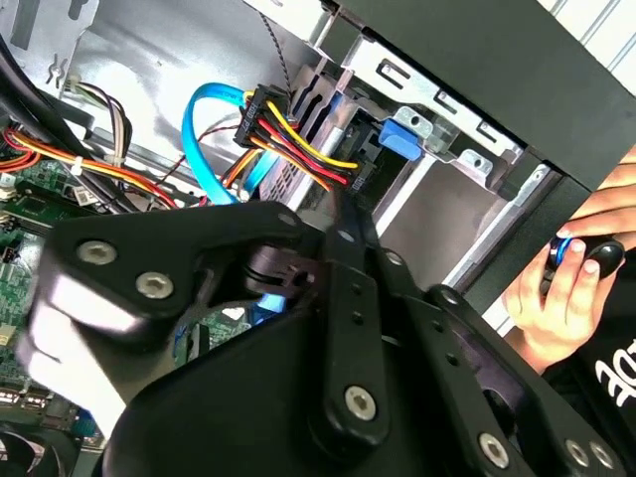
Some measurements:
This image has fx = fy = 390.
Identify the one closer to the camera: the surface at 367,216 or the surface at 288,83. Answer in a sentence.
=> Checking the surface at 367,216 against the surface at 288,83, the one with less depth is the surface at 367,216.
Identify the one closer to the camera: the surface at 283,417 or the surface at 524,130. Answer in a sentence.
=> Checking the surface at 283,417 against the surface at 524,130, the one with less depth is the surface at 283,417.
